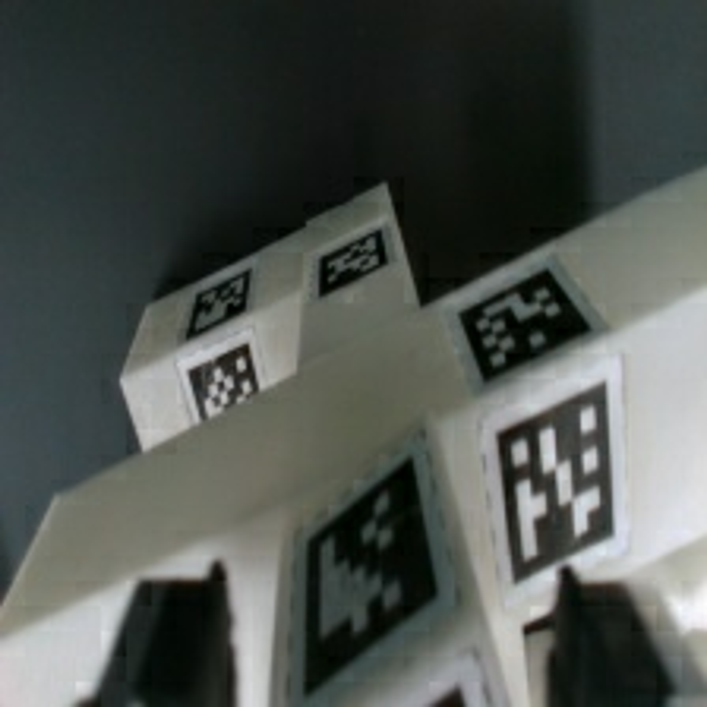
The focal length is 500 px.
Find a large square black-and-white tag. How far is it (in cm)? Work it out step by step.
Position in the image: (553, 459)
Edge pixels: (492, 483), (624, 476)
Span in the image = √((624 - 492)² + (483 - 476)²) = 132 px
True span ≈ 2.5 cm
Distance from the camera = focal length · true span / span in the image = 500 · 2.5 / 132 = 9.5 cm
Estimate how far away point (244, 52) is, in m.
0.164
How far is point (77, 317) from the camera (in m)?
0.180
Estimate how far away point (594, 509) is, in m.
0.093
